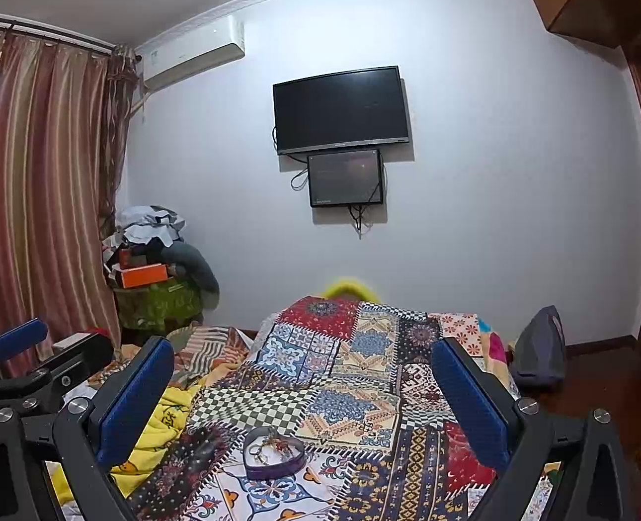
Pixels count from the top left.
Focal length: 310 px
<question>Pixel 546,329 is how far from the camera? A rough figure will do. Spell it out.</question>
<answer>one hundred twenty-eight centimetres</answer>
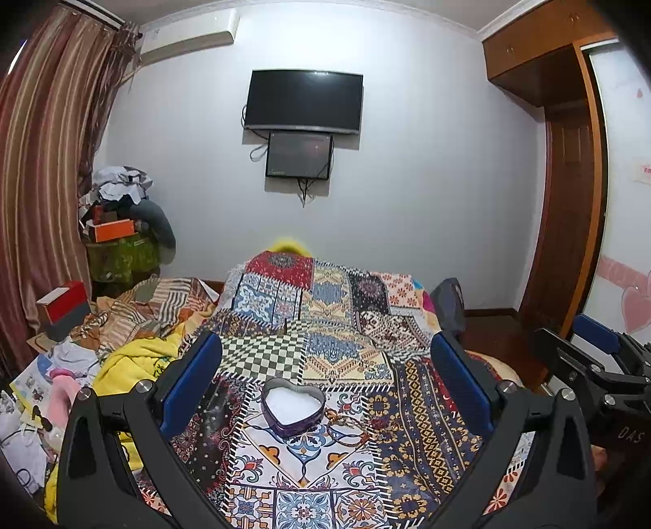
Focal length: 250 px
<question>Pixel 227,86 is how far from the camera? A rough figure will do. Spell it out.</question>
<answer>one hundred thirty-one centimetres</answer>
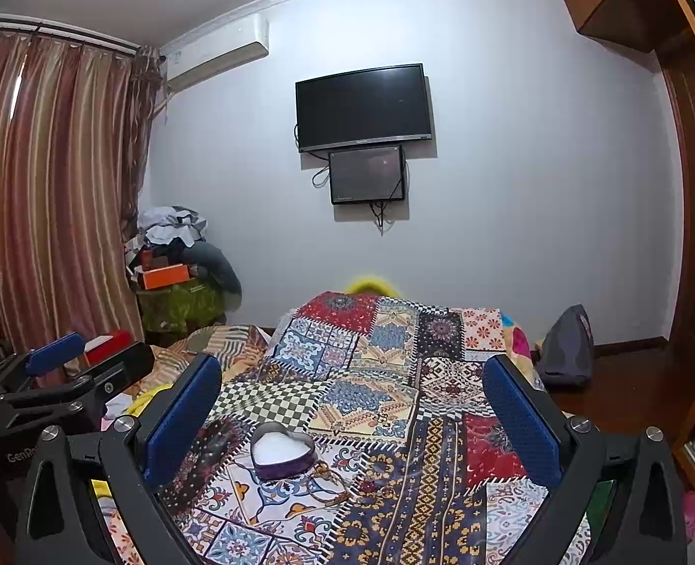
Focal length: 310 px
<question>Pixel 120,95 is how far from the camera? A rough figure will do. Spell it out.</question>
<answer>one hundred fifty-three centimetres</answer>
